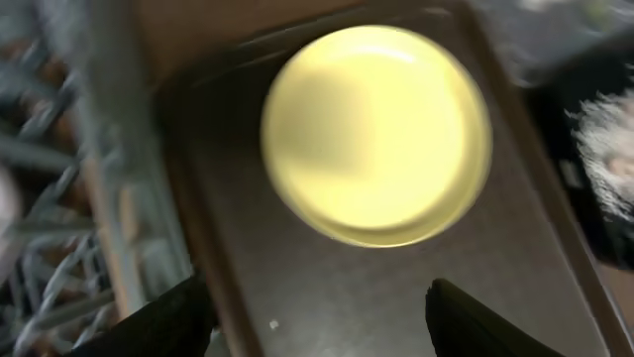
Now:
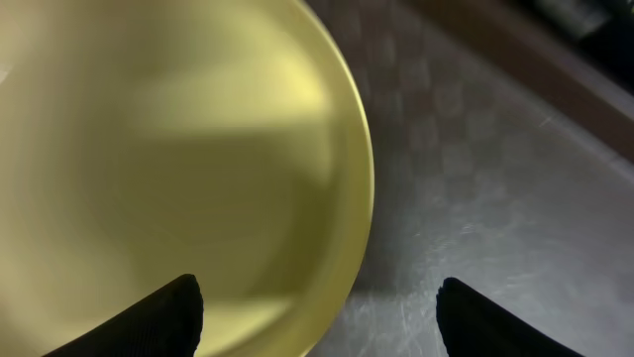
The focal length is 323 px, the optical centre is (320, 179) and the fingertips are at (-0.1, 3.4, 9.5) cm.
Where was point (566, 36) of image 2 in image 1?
[564, 182]
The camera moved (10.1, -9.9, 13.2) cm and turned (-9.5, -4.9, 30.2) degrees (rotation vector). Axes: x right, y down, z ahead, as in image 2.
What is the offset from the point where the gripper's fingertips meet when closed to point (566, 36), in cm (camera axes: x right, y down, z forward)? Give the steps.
In image 1: (564, 182)
Lens distortion: too large to triangulate
Estimated depth ≈ 11.8 cm
Right of the camera = (x - centre x) * depth / focal length = (566 - 320) * 11.8 / 323 = 9.0 cm
Down from the camera = (y - centre y) * depth / focal length = (36 - 179) * 11.8 / 323 = -5.2 cm
From the fingertips = (right, down, depth) - fingertips = (9.0, -5.2, 11.8) - (-0.1, 3.4, 9.5) = (9.1, -8.6, 2.3) cm
Would the fingertips close on that exact spot? no
